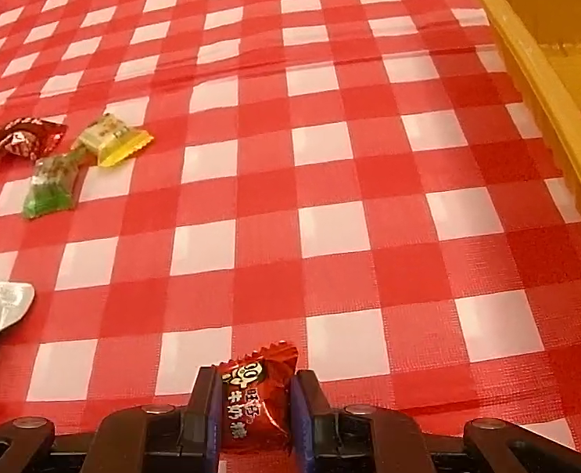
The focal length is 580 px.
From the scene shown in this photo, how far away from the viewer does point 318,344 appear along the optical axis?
0.205 metres

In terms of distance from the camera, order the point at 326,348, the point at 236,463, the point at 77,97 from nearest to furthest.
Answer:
the point at 236,463 → the point at 326,348 → the point at 77,97

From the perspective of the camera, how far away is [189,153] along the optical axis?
0.955ft

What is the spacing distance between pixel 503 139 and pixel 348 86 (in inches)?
3.54

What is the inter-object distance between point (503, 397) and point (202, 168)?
176 mm

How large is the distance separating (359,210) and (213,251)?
6.3cm

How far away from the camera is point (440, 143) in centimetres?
26.6

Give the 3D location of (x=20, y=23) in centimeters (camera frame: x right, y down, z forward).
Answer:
(-24.6, -19.7, 47.3)

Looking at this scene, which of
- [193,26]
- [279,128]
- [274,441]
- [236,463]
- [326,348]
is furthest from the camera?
[193,26]

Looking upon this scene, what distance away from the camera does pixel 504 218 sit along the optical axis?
230 mm

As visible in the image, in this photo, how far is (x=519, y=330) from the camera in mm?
195

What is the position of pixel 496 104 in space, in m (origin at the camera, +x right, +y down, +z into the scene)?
(0.105, -0.067, 0.281)

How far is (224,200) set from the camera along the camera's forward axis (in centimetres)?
26.3

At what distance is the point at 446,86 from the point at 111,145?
0.179 metres

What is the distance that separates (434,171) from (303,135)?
0.223ft

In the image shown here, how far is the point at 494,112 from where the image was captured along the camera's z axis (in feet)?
0.906

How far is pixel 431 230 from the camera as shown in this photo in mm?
232

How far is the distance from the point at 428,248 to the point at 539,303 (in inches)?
1.95

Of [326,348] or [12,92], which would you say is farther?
[12,92]

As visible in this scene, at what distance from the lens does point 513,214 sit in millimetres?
231

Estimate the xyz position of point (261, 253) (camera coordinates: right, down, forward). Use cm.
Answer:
(-1.2, 0.7, 23.8)

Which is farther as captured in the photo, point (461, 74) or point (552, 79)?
point (461, 74)

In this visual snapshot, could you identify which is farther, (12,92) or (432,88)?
(12,92)
